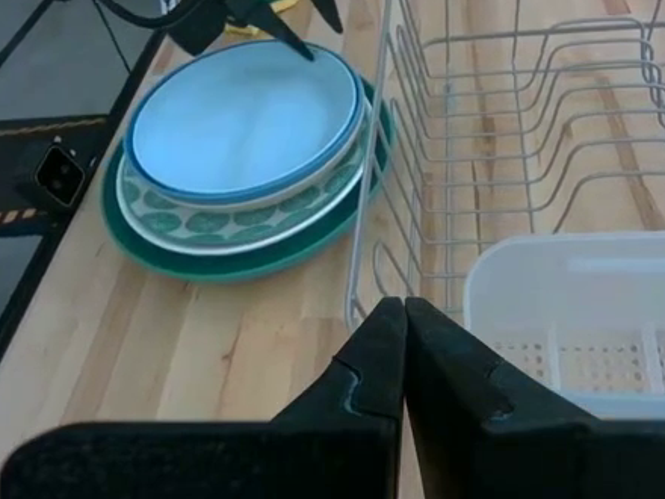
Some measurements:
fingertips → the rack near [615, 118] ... 0.391 m
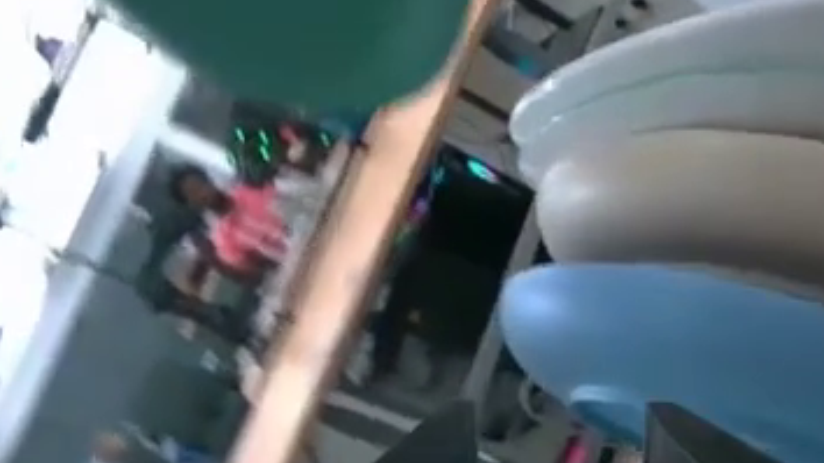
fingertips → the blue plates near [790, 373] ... 0.127 m
